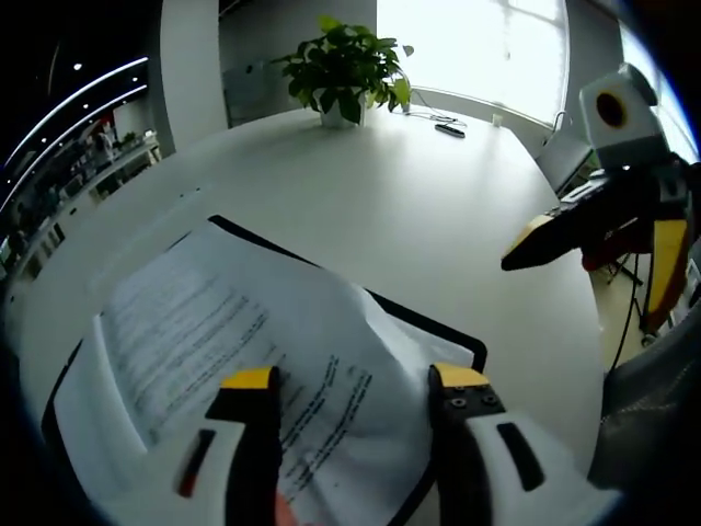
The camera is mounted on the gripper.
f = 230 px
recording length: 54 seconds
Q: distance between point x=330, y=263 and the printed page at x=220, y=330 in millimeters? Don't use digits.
one hundred four millimetres

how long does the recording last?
the recording lasts 54 seconds.

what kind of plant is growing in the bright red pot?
the pot is actually white, not red, and it holds a leafy green plant.

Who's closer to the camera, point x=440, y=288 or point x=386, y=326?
point x=386, y=326

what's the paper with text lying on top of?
the paper is on top of a flat thing with black edges.

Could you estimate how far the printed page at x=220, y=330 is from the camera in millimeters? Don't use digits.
one hundred thirty-six millimetres

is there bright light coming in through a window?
yes, there is

